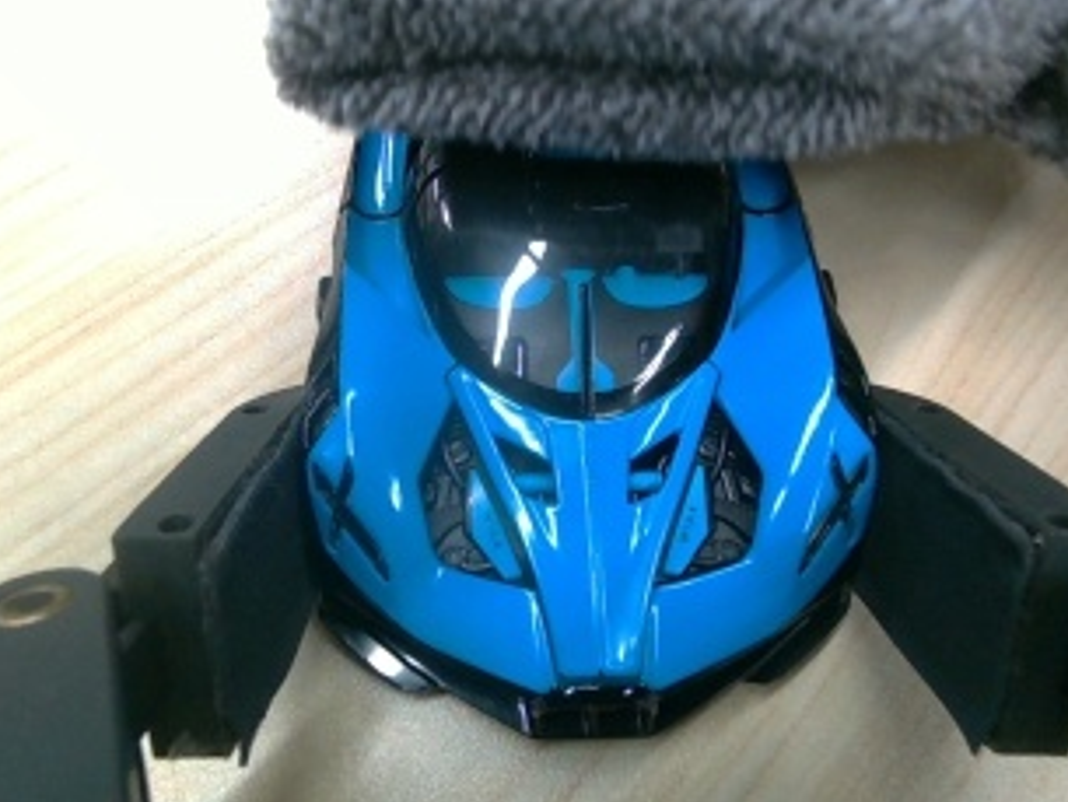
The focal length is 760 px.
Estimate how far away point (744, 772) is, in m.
0.091
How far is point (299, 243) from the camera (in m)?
0.132
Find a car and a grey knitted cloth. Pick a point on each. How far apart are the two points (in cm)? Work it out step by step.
Car: at (586, 411), depth ≈ 7.9 cm
Grey knitted cloth: at (618, 61), depth ≈ 8.3 cm
Offset in the image plane ≈ 3.8 cm
Depth offset = 8.3 - 7.9 = 0.4 cm
Distance = √(offset in the image plane² + depth offset²) = √(3.8² + 0.4²) = 3.8 cm
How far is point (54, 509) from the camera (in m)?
0.107
